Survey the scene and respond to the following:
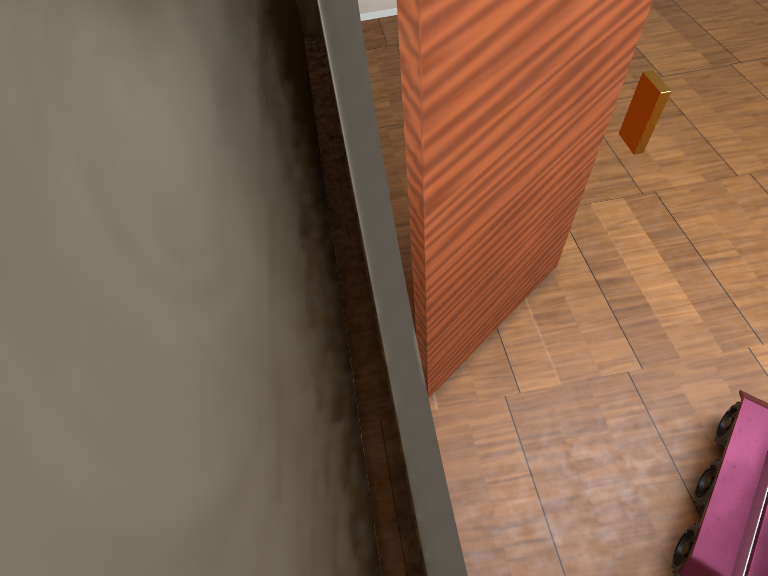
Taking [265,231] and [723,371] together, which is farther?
[723,371]

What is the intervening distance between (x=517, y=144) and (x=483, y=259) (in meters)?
0.373

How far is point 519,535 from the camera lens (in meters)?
1.537

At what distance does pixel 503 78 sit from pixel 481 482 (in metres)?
1.302

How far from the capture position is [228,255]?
491mm

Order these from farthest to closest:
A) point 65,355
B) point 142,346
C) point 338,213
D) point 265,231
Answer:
point 338,213 > point 265,231 > point 142,346 > point 65,355

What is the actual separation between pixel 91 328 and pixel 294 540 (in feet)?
1.332

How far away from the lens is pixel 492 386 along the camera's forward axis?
1.826 m

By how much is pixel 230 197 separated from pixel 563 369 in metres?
1.617

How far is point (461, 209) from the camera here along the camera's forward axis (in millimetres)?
1084

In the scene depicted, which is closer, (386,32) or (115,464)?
(115,464)

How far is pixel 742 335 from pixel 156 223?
219.3 cm

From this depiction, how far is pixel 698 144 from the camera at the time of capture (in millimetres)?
2465

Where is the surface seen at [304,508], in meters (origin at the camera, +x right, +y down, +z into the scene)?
(-0.103, 0.286, 0.617)

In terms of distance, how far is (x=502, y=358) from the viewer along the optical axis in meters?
1.887

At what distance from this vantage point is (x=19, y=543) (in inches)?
6.59

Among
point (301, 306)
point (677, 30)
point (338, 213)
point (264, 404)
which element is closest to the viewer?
point (264, 404)

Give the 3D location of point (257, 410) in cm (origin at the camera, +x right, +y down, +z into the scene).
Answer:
(-13.0, 12.6, 48.9)

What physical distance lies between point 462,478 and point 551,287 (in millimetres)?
898

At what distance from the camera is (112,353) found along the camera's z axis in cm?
24.7

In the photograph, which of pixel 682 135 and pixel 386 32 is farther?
pixel 386 32

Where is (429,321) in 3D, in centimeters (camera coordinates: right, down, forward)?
(12.9, 9.5, 134.7)

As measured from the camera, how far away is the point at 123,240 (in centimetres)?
28.1
